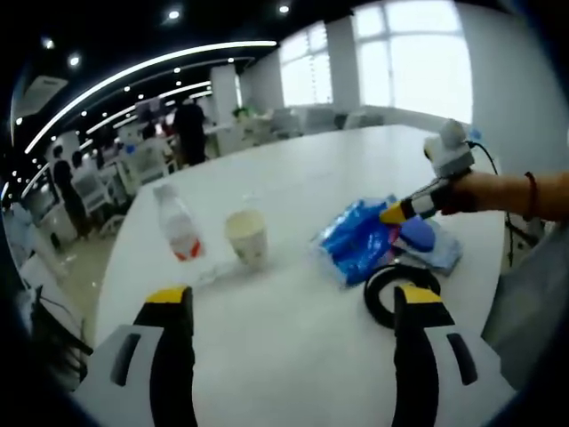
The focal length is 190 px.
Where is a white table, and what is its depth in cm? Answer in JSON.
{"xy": [293, 356], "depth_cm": 16.9}
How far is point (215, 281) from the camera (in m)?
0.275
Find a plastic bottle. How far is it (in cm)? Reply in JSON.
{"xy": [176, 224], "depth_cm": 20.9}
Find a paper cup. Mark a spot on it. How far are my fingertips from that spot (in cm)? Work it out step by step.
Where the fingertips would meet: at (288, 281), depth ≈ 12.4 cm
Paper cup: at (246, 237), depth ≈ 25.0 cm
Ahead = object depth - fingertip depth = 25.0 - 12.4 = 12.6 cm
Right of the fingertips ≈ -5.9 cm
Down from the fingertips ≈ -1.1 cm
Straight-line distance = sqrt(ahead^2 + right^2 + down^2) = sqrt(12.6^2 + (-5.9)^2 + (-1.1)^2) = 14.0 cm
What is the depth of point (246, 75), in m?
5.301
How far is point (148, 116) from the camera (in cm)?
208.6
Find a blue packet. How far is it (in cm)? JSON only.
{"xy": [360, 240], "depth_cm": 27.4}
